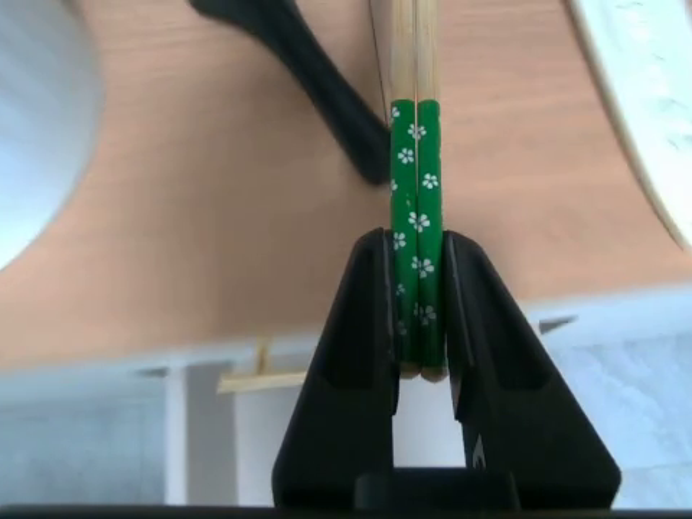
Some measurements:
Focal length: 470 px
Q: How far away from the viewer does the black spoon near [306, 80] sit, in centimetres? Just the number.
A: 20.7
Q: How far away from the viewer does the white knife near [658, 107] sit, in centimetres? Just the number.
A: 19.2
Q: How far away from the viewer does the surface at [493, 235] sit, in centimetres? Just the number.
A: 18.9
